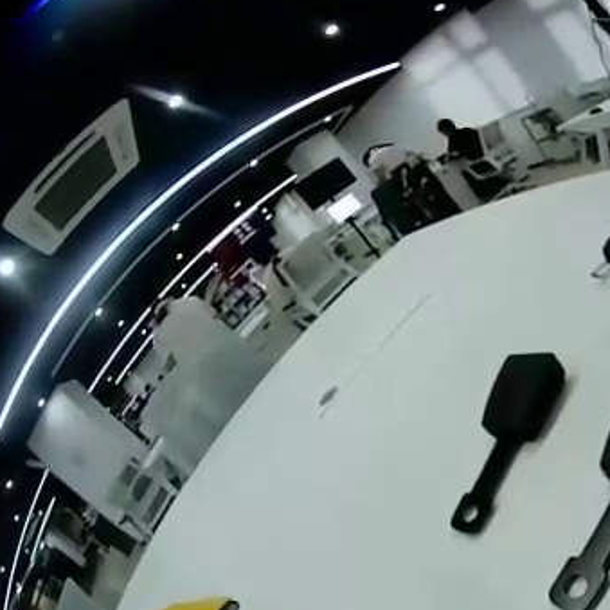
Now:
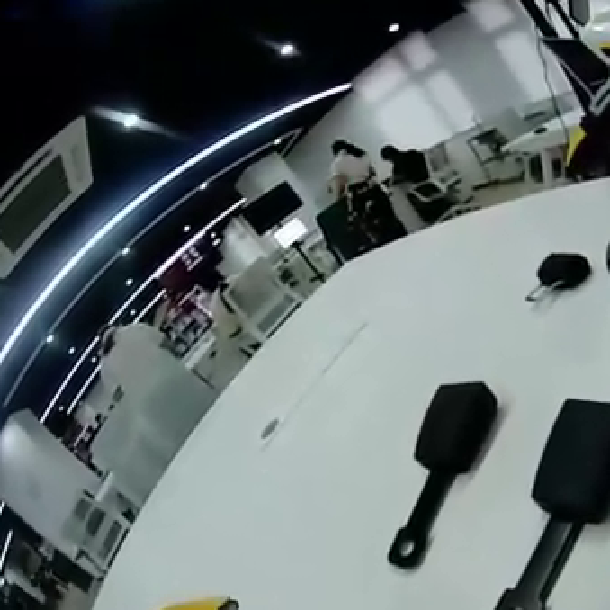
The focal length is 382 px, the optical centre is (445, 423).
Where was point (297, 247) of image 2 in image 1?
[352, 222]
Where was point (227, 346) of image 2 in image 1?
[280, 318]
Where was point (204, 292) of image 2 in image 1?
[257, 265]
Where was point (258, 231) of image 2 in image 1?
[311, 206]
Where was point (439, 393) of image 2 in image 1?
[508, 362]
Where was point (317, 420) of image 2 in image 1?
[378, 388]
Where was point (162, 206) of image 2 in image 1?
[212, 182]
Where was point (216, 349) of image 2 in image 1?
[269, 321]
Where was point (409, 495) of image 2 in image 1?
[474, 463]
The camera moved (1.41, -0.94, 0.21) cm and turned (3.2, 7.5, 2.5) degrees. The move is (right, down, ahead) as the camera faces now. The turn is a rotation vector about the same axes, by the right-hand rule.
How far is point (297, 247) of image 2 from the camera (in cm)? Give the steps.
Match in image 1: (352, 222)
Lens distortion: too large to triangulate
Depth ≈ 348.8 cm
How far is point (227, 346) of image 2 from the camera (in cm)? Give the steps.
Match in image 1: (280, 318)
Lens distortion: too large to triangulate
Depth ≈ 279.5 cm
